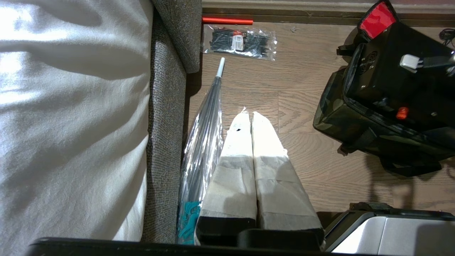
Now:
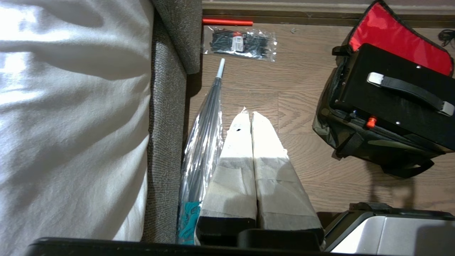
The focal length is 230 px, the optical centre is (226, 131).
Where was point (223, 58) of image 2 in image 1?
[223, 57]
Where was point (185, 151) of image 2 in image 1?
[185, 151]
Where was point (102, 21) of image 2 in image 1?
[101, 20]
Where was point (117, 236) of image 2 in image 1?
[116, 237]
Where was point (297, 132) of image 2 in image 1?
[297, 131]
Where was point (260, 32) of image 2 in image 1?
[260, 31]
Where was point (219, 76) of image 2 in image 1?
[219, 75]
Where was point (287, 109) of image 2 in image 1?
[287, 108]
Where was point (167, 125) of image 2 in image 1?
[166, 125]
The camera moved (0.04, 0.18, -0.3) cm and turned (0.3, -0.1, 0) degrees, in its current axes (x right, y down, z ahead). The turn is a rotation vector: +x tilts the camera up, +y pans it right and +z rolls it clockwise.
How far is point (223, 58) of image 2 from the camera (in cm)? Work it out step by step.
Same point in image 1: (223, 57)
Lens distortion: small
With the camera's turn undone = (223, 57) rotated by (-0.3, 0.1, 0) degrees = (223, 58)
Shift in x = 223 - 223 = 0 px, too small to triangulate
Depth by eye ≈ 73.2 cm
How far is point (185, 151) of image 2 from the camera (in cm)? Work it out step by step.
Same point in image 1: (185, 151)
Lens distortion: small
With the camera's turn undone = (185, 151) rotated by (-0.3, 0.1, 0) degrees = (185, 152)
Shift in y = 152 - 151 = 1 px, too small to triangulate
Depth by eye ≈ 64.0 cm
